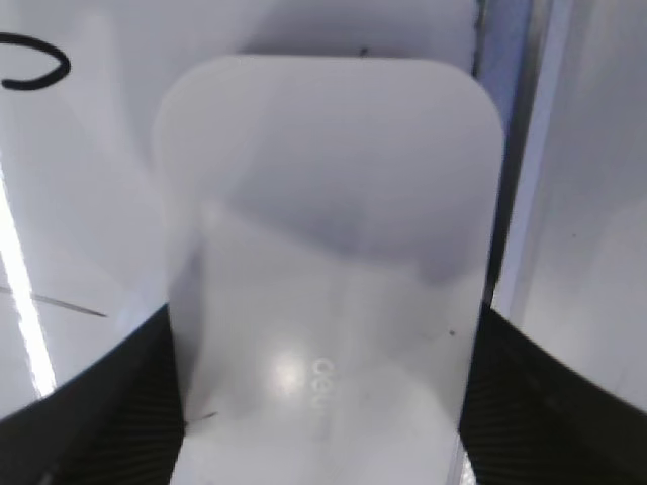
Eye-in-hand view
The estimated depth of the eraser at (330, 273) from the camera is 9.6 centimeters.
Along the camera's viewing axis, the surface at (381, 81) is 8.6 centimeters out.
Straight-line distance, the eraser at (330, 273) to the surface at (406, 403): 3.4 centimeters.
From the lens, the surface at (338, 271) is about 9.6 centimeters away.
